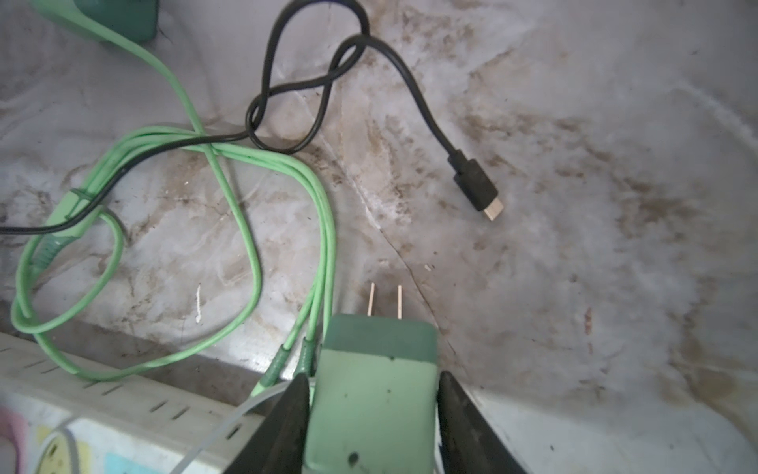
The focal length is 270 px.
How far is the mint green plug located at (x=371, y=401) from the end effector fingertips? My estimate: 0.5 in.
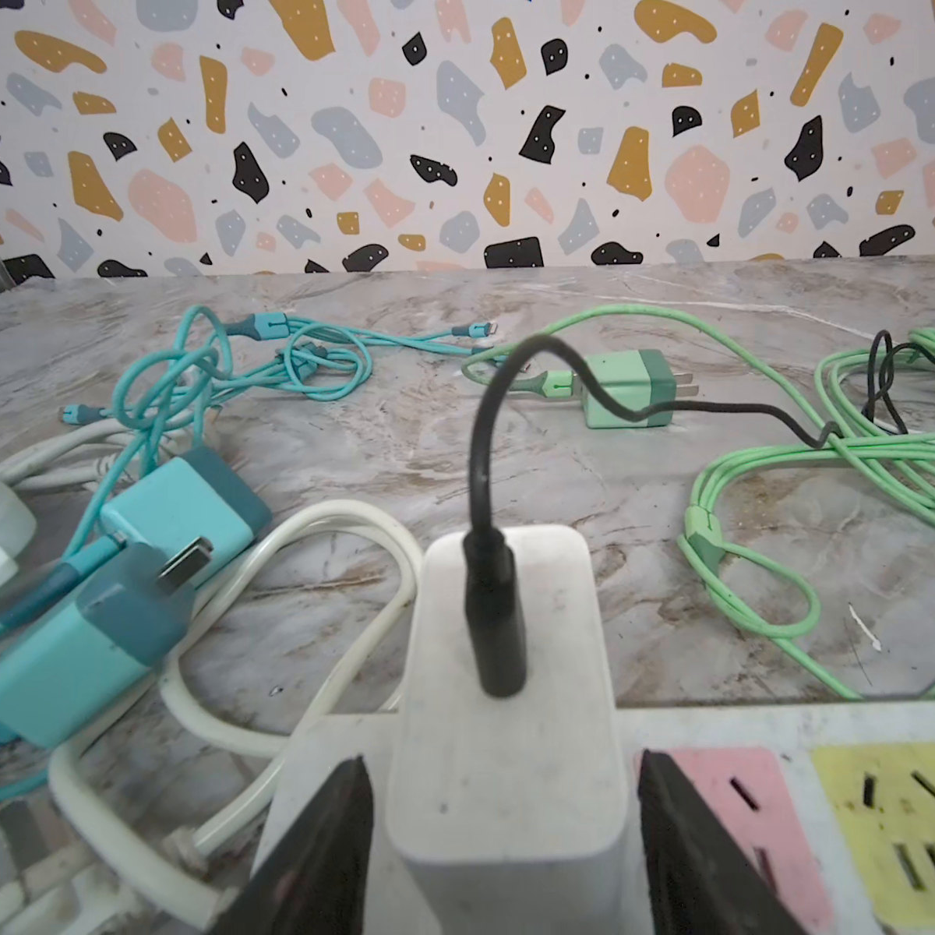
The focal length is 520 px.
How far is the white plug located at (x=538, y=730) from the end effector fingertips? My estimate: 1.2 in.
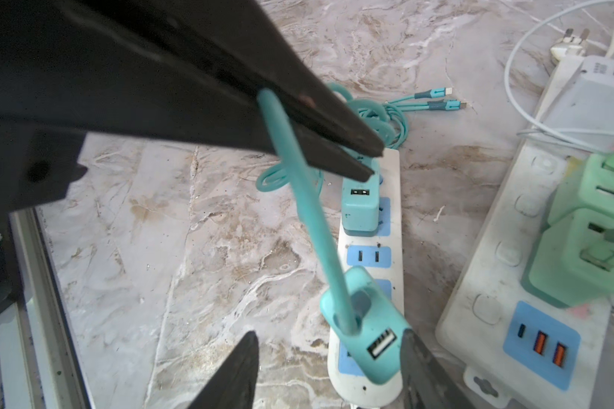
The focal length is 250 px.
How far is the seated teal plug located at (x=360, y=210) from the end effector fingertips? My estimate: 3.5 in.
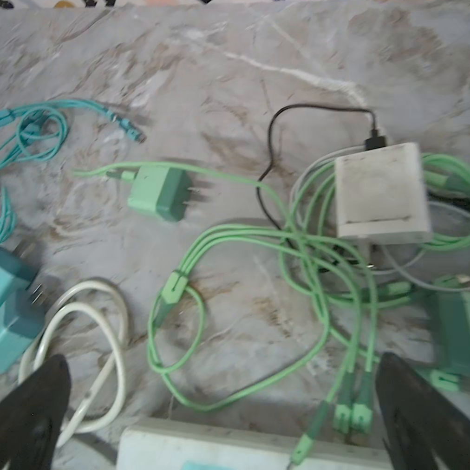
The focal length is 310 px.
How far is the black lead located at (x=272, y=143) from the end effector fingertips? My estimate: 8.7 in.
